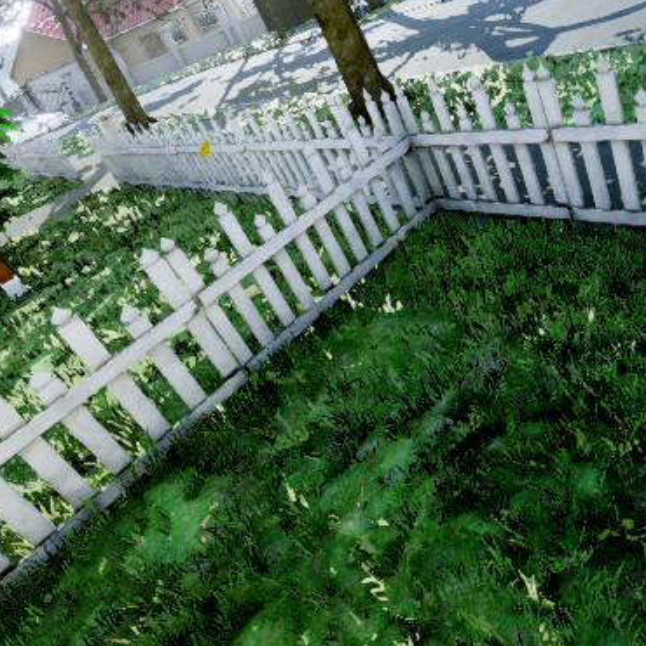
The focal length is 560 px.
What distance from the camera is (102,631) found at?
2.90m

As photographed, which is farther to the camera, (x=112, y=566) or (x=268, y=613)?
(x=112, y=566)

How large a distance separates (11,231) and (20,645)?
416 inches

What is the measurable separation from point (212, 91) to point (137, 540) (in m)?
19.4

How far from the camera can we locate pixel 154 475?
3497 millimetres

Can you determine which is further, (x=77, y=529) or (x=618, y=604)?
(x=77, y=529)

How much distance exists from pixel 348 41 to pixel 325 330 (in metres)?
5.49

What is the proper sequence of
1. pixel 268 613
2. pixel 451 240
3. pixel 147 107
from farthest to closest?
pixel 147 107
pixel 451 240
pixel 268 613

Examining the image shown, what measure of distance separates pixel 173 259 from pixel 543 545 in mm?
2402

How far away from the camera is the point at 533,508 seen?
2266 millimetres

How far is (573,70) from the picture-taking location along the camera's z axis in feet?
20.4

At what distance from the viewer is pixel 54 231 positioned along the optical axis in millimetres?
9961

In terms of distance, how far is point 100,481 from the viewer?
12.5ft

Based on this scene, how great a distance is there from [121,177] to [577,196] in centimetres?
961

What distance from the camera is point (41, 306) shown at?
703 cm

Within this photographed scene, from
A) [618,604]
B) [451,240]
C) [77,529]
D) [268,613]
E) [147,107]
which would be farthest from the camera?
[147,107]

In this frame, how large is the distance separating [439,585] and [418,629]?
17 cm

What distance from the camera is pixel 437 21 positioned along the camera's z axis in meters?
13.1

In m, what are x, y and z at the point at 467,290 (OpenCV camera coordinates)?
(0.96, -0.22, 3.59)

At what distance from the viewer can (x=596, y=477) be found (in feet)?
7.30

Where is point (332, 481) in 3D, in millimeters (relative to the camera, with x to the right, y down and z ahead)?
(73, 746, 2902)

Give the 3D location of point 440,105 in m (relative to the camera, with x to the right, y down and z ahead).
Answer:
(0.83, -1.53, 3.66)

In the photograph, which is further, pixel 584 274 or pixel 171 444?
pixel 171 444
